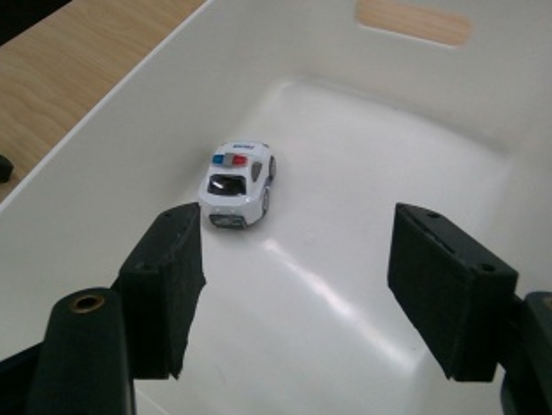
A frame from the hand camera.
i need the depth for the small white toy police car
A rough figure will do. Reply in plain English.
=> 23 cm from the camera.
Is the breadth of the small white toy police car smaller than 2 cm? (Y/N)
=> N
